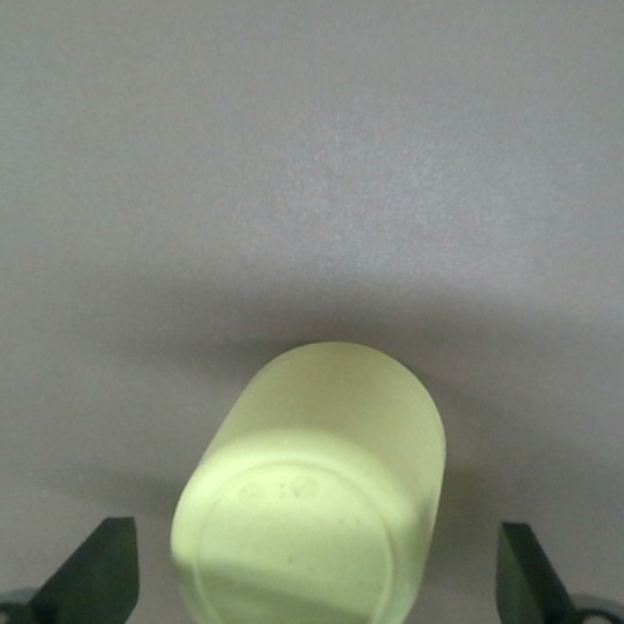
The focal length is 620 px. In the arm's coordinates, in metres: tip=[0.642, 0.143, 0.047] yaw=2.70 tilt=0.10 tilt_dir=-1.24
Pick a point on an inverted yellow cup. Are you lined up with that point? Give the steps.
Inverted yellow cup: pixel (314, 528)
Where the gripper would land: (323, 537)
Gap right in the picture ≈ 0.002 m
Gap up in the picture ≈ 0.017 m
Picture right, in the arm's axes = (cos(yaw), sin(yaw)) = (cos(2.70), sin(2.70)) = (-0.904, 0.427)
Picture up, in the arm's axes = (-sin(yaw), cos(yaw)) = (-0.427, -0.904)
Move = gap right * picture right + gap up * picture up = 0.002 * (-0.904, 0.427) + 0.017 * (-0.427, -0.904) = (-0.009, -0.015) m
Goal = tip + move = (0.642, 0.143) + (-0.009, -0.015) = (0.633, 0.128) m
Length of the move = sqrt((-0.009)^2 + (-0.015)^2) = 0.017 m
Lined up (within 0.02 m)? 0.017 < 0.02, so yes
